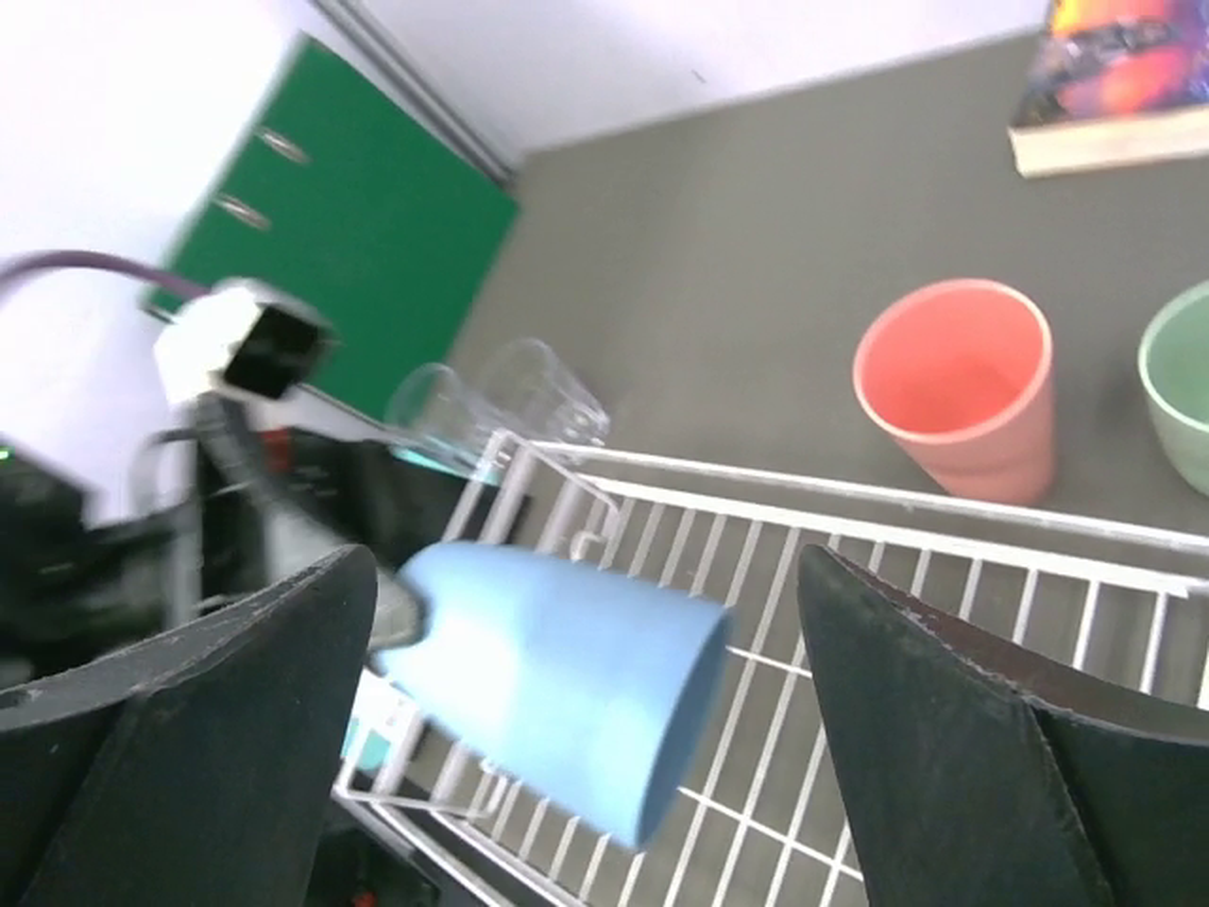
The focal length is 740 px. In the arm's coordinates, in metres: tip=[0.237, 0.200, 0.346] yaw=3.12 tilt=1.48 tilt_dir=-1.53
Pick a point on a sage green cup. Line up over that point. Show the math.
Sage green cup: at (1174, 354)
Spot straight below the gripper: (958, 795)
Error right in the picture ~ 0.157 m
Error up in the picture ~ 0.166 m
Picture right, in the arm's axes = (cos(yaw), sin(yaw)) = (cos(3.12), sin(3.12)) = (-1.000, 0.022)
Picture up, in the arm's axes = (-sin(yaw), cos(yaw)) = (-0.022, -1.000)
Move = error right * picture right + error up * picture up = 0.157 * (-1.000, 0.022) + 0.166 * (-0.022, -1.000) = (-0.161, -0.163) m
Goal = tip + move = (0.237, 0.200) + (-0.161, -0.163) = (0.076, 0.037) m
Length of the move = sqrt((-0.161)**2 + (-0.163)**2) = 0.229 m
Lined up before moving (within 0.02 m)? 0.229 >= 0.02, so no
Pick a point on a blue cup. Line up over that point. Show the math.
Blue cup: at (573, 671)
Spot straight below the gripper: (958, 795)
Error right in the picture ~ -0.050 m
Error up in the picture ~ 0.004 m
Picture right, in the arm's axes = (cos(yaw), sin(yaw)) = (cos(3.12), sin(3.12)) = (-1.000, 0.022)
Picture up, in the arm's axes = (-sin(yaw), cos(yaw)) = (-0.022, -1.000)
Move = error right * picture right + error up * picture up = -0.050 * (-1.000, 0.022) + 0.004 * (-0.022, -1.000) = (0.050, -0.005) m
Goal = tip + move = (0.237, 0.200) + (0.050, -0.005) = (0.287, 0.195) m
Length of the move = sqrt(0.050**2 + (-0.005)**2) = 0.050 m
Lined up before moving (within 0.02 m)? 0.050 >= 0.02, so no
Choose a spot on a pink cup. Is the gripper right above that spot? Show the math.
Pink cup: at (951, 369)
Spot straight below the gripper: (958, 795)
Error right in the picture ~ 0.065 m
Error up in the picture ~ 0.205 m
Picture right, in the arm's axes = (cos(yaw), sin(yaw)) = (cos(3.12), sin(3.12)) = (-1.000, 0.022)
Picture up, in the arm's axes = (-sin(yaw), cos(yaw)) = (-0.022, -1.000)
Move = error right * picture right + error up * picture up = 0.065 * (-1.000, 0.022) + 0.205 * (-0.022, -1.000) = (-0.070, -0.204) m
Goal = tip + move = (0.237, 0.200) + (-0.070, -0.204) = (0.167, -0.004) m
Length of the move = sqrt((-0.070)**2 + (-0.204)**2) = 0.216 m
Lined up (within 0.02 m)? 0.216 >= 0.02, so no
